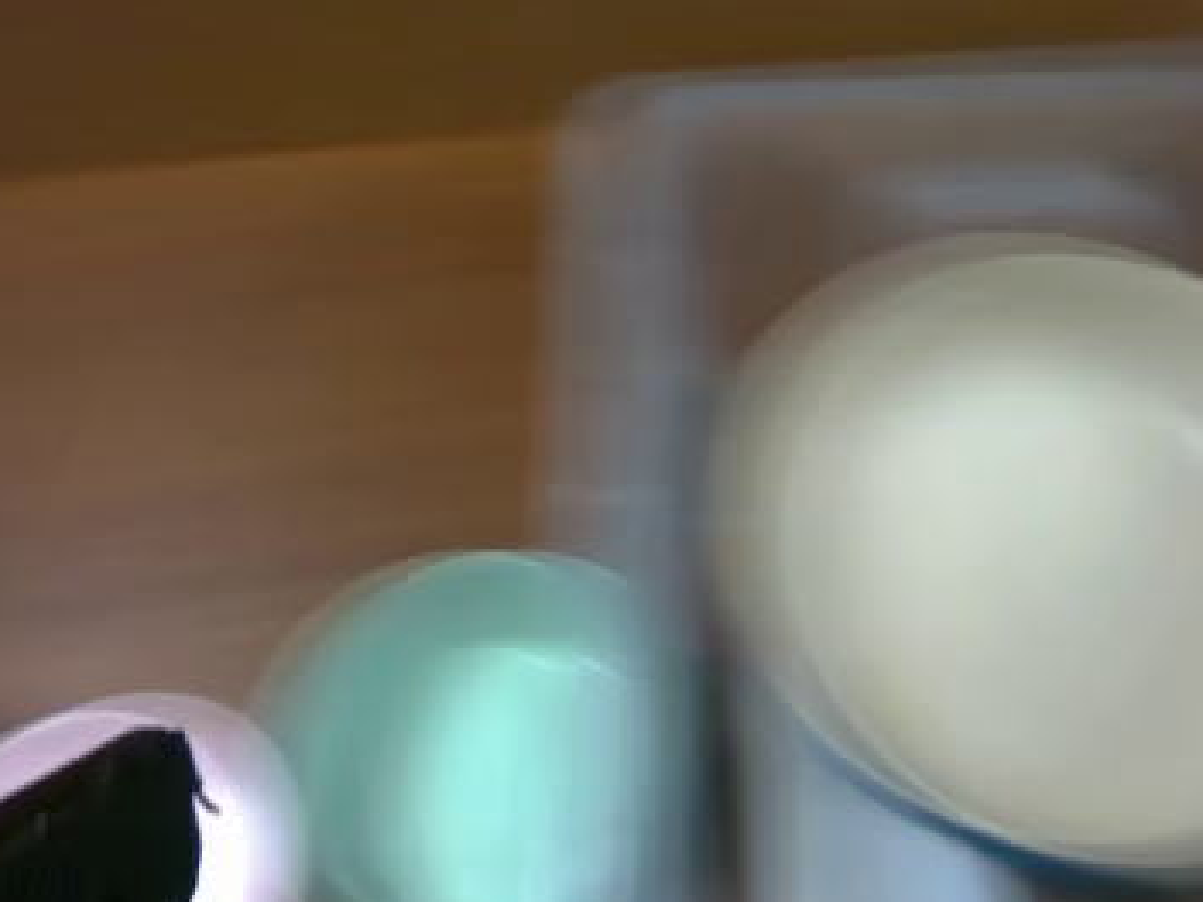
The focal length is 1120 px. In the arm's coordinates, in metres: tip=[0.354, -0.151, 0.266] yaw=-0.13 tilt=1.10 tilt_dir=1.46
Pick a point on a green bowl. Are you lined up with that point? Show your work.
Green bowl: pixel (457, 711)
Going straight down, the gripper lands: below the picture
Gap right in the picture ~ -0.104 m
Gap up in the picture ~ 0.111 m
Picture right, in the arm's axes = (cos(yaw), sin(yaw)) = (cos(-0.13), sin(-0.13)) = (0.992, -0.130)
Picture up, in the arm's axes = (-sin(yaw), cos(yaw)) = (0.130, 0.992)
Move = gap right * picture right + gap up * picture up = -0.104 * (0.992, -0.130) + 0.111 * (0.130, 0.992) = (-0.089, 0.124) m
Goal = tip + move = (0.354, -0.151) + (-0.089, 0.124) = (0.265, -0.027) m
Distance to move = sqrt((-0.089)**2 + 0.124**2) = 0.153 m
Lined up (within 0.02 m)? 0.153 >= 0.02, so no
